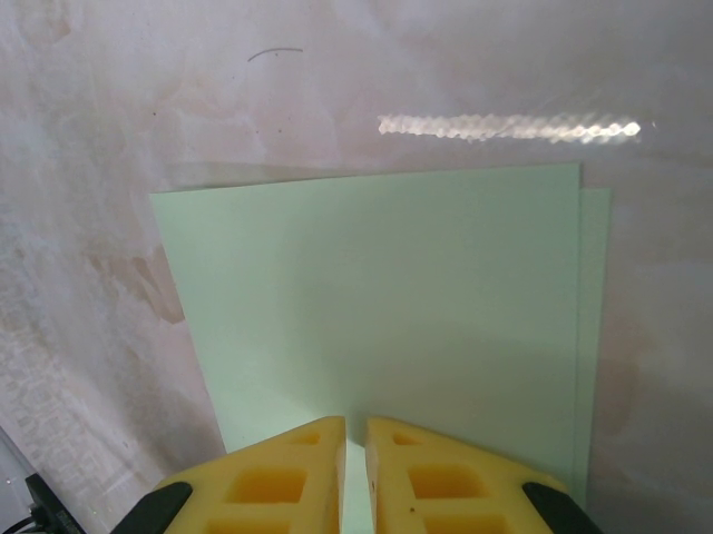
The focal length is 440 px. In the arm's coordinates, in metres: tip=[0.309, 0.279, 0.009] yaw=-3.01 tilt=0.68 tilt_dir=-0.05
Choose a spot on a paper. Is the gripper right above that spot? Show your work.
Paper: pixel (409, 297)
Spot straight below the gripper: (364, 432)
Error right in the picture ≈ 0.011 m
Error up in the picture ≈ 0.035 m
Picture right, in the arm's axes = (cos(yaw), sin(yaw)) = (cos(-3.01), sin(-3.01)) = (-0.991, -0.131)
Picture up, in the arm's axes = (-sin(yaw), cos(yaw)) = (0.131, -0.991)
Move = error right × picture right + error up × picture up = 0.011 × (-0.991, -0.131) + 0.035 × (0.131, -0.991) = (-0.006, -0.036) m
Target = tip + move = (0.309, 0.279) + (-0.006, -0.036) = (0.303, 0.243) m
Distance to move = √((-0.006)² + (-0.036)²) = 0.036 m
Lined up (within 0.02 m)? 0.036 ≥ 0.02, so no
